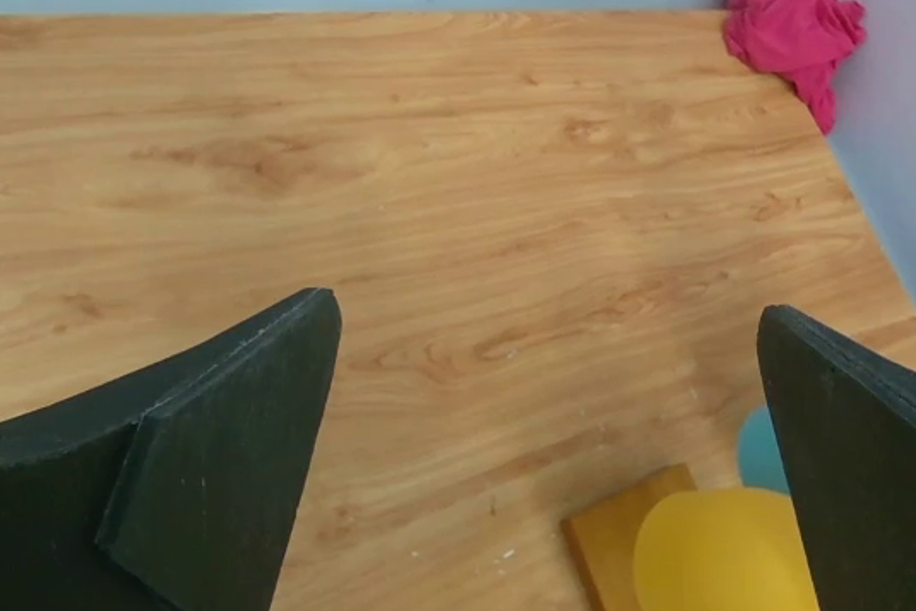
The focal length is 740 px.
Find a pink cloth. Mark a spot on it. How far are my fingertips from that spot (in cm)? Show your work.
Where the fingertips would meet: at (543, 308), depth ≈ 14.9 cm
Pink cloth: at (793, 29), depth ≈ 90.9 cm
Forward = object depth − fingertip depth = 90.9 − 14.9 = 76.0 cm
Right of the fingertips ≈ 30.4 cm
Down from the fingertips ≈ -24.8 cm
Total distance = √(forward² + right² + down²) = √(76.0² + 30.4² + (-24.8)²) = 85.5 cm
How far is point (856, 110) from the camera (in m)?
0.966
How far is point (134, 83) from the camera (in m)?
0.567
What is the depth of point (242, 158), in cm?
58.0
